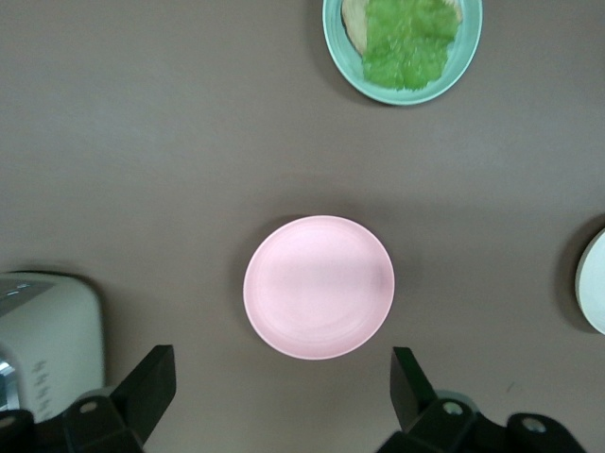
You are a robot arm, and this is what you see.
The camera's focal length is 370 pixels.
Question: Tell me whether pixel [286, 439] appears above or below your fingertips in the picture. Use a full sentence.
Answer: In the picture, pixel [286, 439] is below the fingertips.

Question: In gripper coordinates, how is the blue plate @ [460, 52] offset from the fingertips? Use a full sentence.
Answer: Go 20.1 centimetres to the right, 25.6 centimetres up and 30.7 centimetres forward.

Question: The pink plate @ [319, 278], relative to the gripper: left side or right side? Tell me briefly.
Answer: Right, as far as I can tell.

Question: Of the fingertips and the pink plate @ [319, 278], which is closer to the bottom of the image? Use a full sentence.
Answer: The fingertips are closer to the bottom edge than the pink plate @ [319, 278].

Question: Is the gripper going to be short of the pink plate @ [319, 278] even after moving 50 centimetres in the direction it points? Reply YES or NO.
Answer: NO

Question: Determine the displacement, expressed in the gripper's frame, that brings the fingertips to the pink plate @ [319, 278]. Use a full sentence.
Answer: Move the gripper 2.9 centimetres to the right, 3.1 centimetres down and 32.4 centimetres forward.

